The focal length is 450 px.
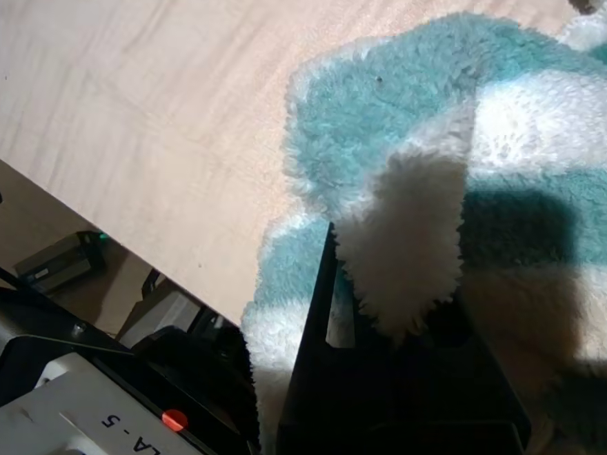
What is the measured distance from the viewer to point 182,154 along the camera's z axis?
237 mm

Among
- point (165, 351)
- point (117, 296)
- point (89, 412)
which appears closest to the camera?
point (89, 412)

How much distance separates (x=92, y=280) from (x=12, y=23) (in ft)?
3.91

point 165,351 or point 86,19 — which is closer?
point 86,19

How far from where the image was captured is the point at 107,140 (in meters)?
0.25

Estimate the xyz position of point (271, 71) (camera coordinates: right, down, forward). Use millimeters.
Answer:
(-16, -77, 222)

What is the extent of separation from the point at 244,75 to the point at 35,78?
0.13m

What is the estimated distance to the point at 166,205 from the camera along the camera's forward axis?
0.24 metres

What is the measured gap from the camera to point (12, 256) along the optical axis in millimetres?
1391

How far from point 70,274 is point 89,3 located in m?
1.21

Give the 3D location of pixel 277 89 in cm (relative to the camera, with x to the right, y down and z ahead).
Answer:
(-1.3, -6.8, 22.1)

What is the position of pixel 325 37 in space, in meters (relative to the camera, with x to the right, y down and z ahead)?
(0.011, -0.091, 0.214)

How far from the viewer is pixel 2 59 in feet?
0.88

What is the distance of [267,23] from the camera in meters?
0.22

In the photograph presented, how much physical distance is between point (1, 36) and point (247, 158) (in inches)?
6.54

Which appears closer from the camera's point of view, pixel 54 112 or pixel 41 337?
pixel 54 112

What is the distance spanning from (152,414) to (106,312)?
107.5 centimetres

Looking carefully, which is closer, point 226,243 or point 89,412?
point 226,243

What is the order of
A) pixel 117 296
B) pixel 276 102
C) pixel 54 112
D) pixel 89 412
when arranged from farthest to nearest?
1. pixel 117 296
2. pixel 89 412
3. pixel 54 112
4. pixel 276 102

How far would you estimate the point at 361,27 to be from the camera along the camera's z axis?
20.9cm

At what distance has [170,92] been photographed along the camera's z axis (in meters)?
0.24

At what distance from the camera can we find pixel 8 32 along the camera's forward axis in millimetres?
265

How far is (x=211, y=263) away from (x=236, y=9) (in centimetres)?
12.9
